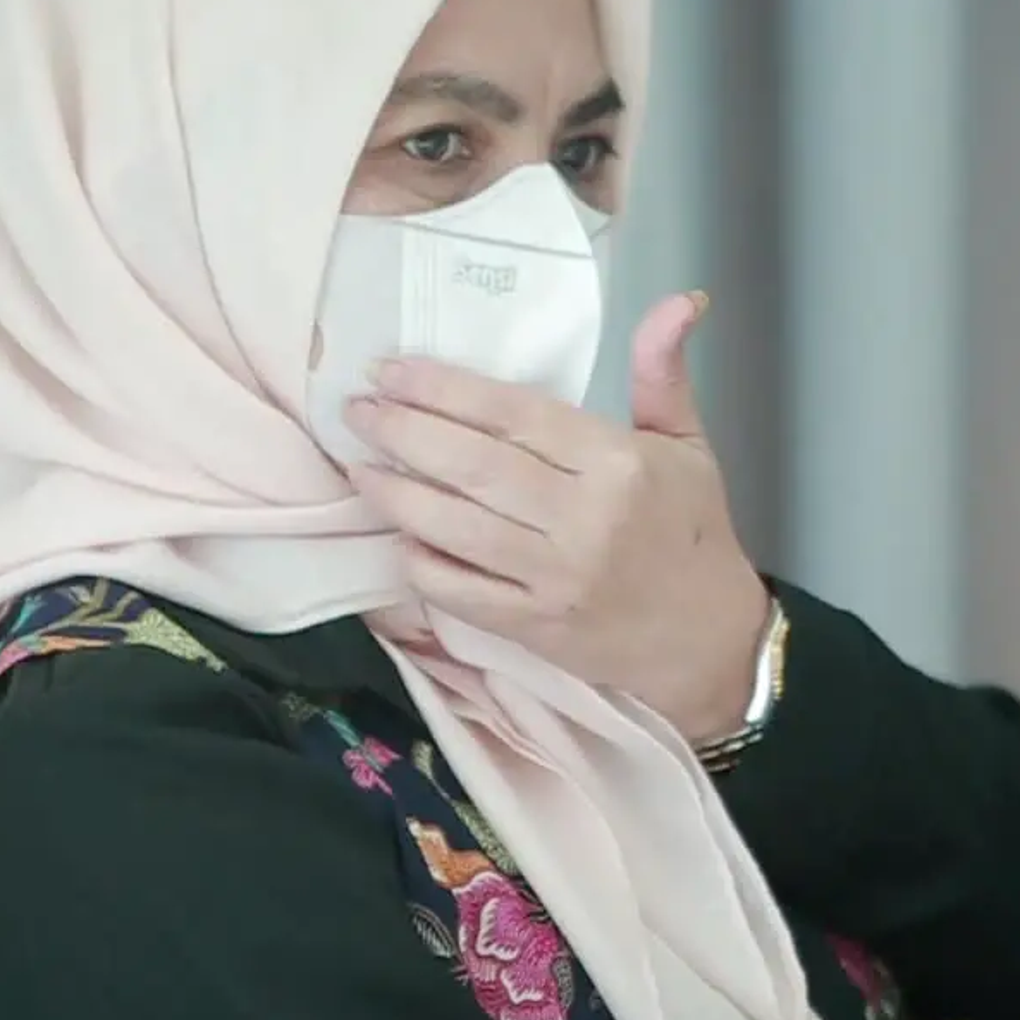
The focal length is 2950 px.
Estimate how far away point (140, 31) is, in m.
0.99
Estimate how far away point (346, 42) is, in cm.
99.1
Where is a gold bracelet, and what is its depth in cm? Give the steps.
Pixel: (759, 695)
Edges: (723, 773), (788, 618)
Apparent span = √((788 - 723)² + (773 - 618)²) = 168 px
Real span ≈ 6.0 cm
Depth = focal length × real span / apparent span = 2950 × 6.0 / 168 = 105.4 cm
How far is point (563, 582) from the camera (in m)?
0.98
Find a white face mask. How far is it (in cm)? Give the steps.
Pixel: (461, 294)
Edges: (310, 372), (608, 239)
Apparent span = √((608 - 310)² + (372 - 239)²) = 326 px
Real span ≈ 11.2 cm
Depth = focal length × real span / apparent span = 2950 × 11.2 / 326 = 101.3 cm
